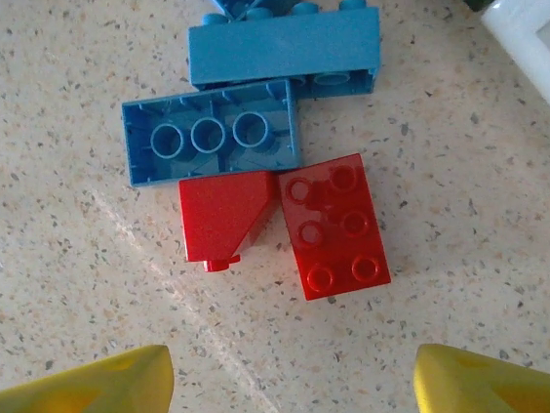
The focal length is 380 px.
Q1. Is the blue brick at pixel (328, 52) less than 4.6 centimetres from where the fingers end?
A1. Nope.

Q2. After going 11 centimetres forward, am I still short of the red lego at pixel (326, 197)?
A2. Nope.

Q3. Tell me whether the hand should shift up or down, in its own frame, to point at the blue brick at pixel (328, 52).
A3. Up.

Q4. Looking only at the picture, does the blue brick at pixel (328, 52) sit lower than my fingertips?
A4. Nope.

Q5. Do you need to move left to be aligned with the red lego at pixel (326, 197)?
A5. Nope.

